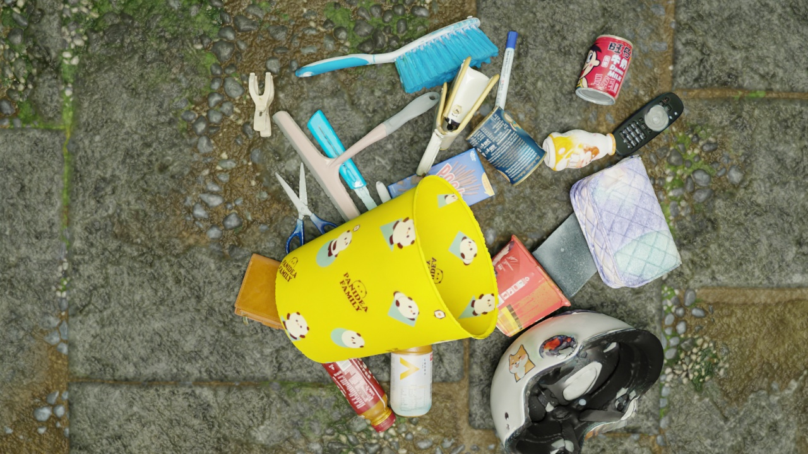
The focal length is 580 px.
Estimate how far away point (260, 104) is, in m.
0.92
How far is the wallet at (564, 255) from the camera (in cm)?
94.4
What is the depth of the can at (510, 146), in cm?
92.4
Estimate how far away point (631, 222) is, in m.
0.89
